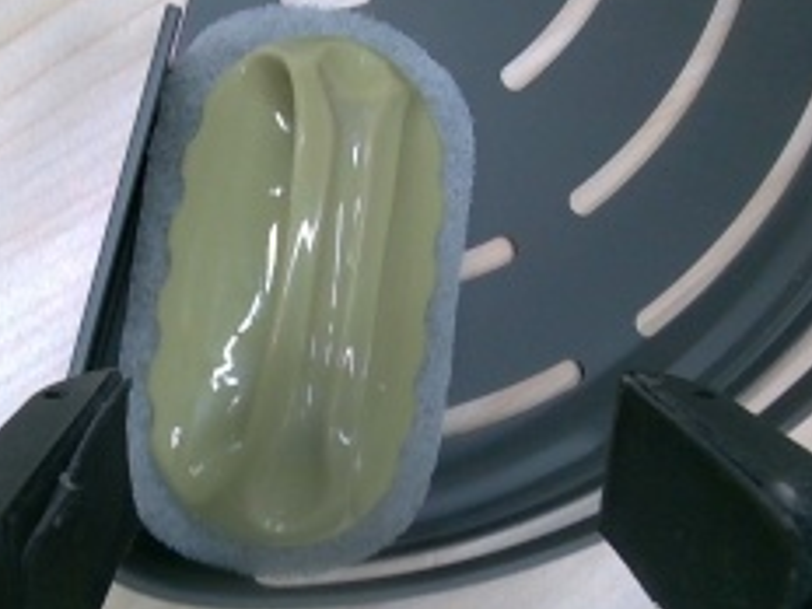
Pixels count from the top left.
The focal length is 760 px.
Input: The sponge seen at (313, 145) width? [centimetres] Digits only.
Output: 7.8
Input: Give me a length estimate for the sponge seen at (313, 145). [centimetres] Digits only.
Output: 13.5
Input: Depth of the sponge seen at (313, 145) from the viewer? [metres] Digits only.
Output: 0.162
